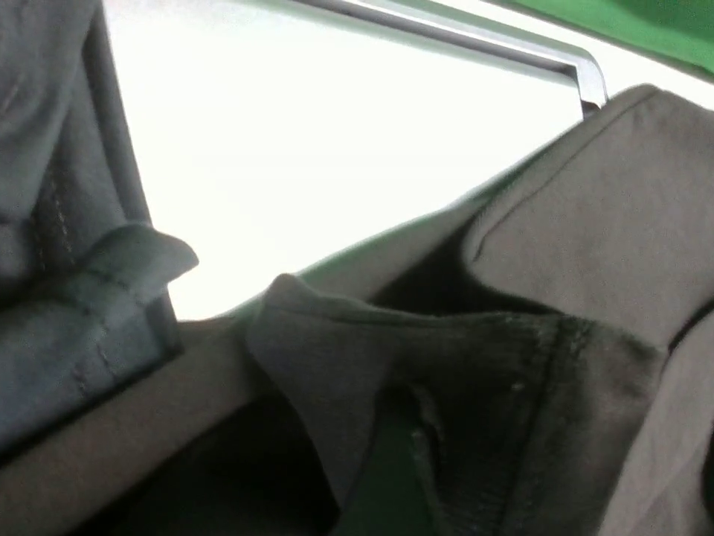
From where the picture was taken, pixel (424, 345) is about 11.6 cm away.
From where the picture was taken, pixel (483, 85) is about 22.0 cm away.
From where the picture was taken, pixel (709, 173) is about 28.8 cm away.
